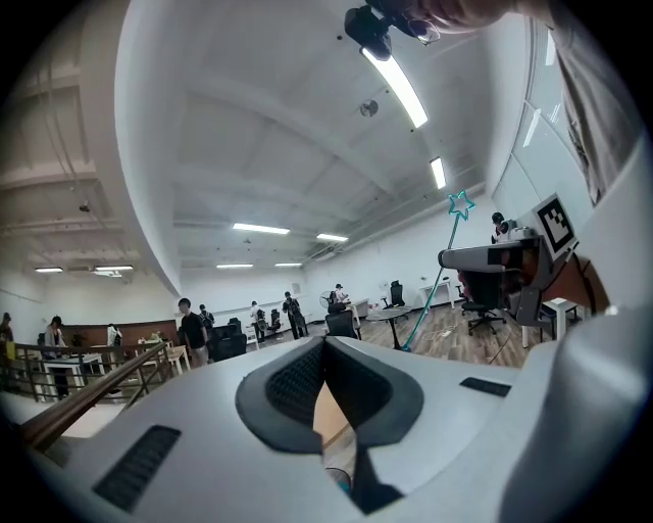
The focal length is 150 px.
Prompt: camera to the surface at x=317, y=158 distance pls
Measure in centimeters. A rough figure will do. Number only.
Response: 277

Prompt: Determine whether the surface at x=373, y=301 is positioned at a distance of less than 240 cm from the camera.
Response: Nope.

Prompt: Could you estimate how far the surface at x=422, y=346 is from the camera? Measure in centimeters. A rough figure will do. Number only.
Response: 210

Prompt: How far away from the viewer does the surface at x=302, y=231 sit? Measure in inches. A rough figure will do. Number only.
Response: 198

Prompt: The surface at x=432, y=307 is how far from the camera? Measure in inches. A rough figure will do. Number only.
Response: 159

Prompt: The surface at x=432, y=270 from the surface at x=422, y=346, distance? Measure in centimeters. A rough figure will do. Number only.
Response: 275

